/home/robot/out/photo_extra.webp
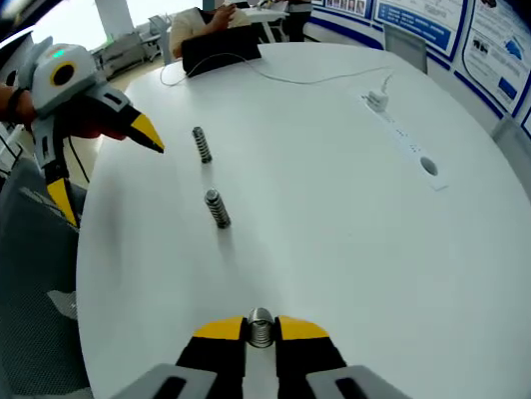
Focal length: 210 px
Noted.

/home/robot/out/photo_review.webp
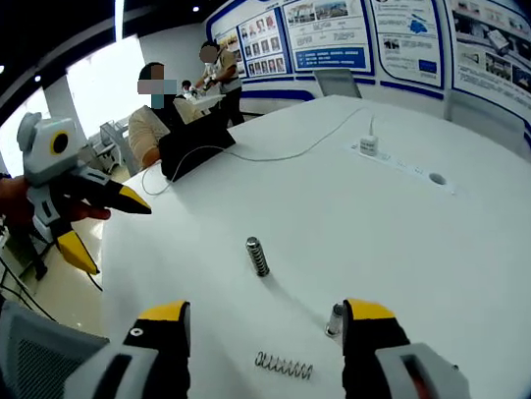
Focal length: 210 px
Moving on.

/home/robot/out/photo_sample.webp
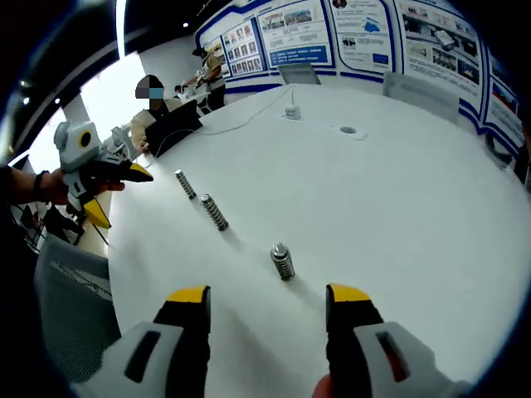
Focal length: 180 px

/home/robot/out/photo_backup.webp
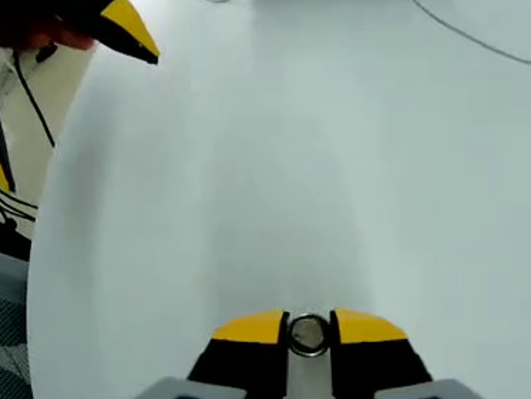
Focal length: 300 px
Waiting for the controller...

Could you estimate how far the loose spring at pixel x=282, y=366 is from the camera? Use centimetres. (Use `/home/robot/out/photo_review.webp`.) 14.3 centimeters.
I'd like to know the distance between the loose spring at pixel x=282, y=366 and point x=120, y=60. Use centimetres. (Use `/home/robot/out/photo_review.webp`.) 473.5 centimeters.
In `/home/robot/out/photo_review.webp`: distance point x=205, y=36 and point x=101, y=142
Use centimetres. 317.4 centimeters.
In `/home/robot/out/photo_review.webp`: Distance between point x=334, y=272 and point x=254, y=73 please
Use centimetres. 361.7 centimeters.
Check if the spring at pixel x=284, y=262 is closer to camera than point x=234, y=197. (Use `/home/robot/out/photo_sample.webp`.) Yes.
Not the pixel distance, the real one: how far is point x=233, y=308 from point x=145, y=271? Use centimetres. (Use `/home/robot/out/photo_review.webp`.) 16.0 centimeters.
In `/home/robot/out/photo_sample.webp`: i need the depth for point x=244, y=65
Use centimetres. 245.9 centimeters.
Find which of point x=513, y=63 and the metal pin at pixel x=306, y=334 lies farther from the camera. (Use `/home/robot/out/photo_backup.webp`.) Point x=513, y=63.
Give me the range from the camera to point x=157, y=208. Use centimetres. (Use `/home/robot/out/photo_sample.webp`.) 30.2 centimeters.
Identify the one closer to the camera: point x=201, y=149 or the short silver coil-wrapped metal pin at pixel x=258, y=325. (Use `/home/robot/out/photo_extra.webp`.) The short silver coil-wrapped metal pin at pixel x=258, y=325.
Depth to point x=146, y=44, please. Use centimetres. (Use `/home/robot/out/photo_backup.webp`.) 14.2 centimeters.
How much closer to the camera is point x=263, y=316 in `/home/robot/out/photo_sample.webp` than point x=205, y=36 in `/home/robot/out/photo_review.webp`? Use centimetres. 324.3 centimeters.
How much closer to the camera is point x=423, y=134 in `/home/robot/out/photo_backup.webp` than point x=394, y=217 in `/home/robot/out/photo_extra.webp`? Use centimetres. 5.8 centimeters.
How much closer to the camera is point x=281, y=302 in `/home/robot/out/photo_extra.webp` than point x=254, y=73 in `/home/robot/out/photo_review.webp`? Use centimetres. 286.2 centimeters.
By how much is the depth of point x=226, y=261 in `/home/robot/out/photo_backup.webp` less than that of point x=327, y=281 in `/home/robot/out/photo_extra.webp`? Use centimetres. 2.7 centimeters.
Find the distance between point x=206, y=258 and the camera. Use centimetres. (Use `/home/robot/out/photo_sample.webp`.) 20.4 centimeters.
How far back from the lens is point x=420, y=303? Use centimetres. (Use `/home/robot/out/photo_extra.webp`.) 17.3 centimeters.
